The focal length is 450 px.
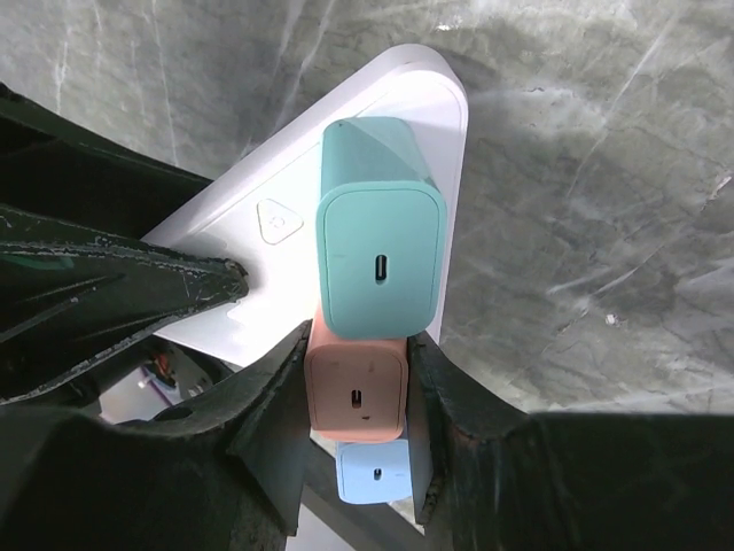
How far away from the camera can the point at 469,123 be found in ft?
0.491

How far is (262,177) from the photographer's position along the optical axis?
13.0 cm

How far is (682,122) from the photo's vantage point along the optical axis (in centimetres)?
11.7

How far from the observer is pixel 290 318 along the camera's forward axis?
0.537ft

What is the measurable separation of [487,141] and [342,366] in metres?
0.092

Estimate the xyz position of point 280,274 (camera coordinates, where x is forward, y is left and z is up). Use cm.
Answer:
(15.0, 3.2, -0.1)

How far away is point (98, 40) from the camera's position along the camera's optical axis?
238 mm

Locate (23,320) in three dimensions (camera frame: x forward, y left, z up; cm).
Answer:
(12.5, 9.9, -1.3)

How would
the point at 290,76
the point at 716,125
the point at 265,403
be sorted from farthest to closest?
1. the point at 290,76
2. the point at 716,125
3. the point at 265,403

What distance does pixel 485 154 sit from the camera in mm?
152

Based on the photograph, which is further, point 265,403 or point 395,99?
point 395,99

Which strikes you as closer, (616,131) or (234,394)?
(234,394)

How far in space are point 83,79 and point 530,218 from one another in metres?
0.273

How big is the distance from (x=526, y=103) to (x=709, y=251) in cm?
6.9

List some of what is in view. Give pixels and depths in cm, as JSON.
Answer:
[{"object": "strip", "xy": [401, 103], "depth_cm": 12.0}]

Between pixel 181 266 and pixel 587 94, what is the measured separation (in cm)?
12.8

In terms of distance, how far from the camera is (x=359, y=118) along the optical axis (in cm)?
12.1

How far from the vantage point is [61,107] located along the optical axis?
301mm
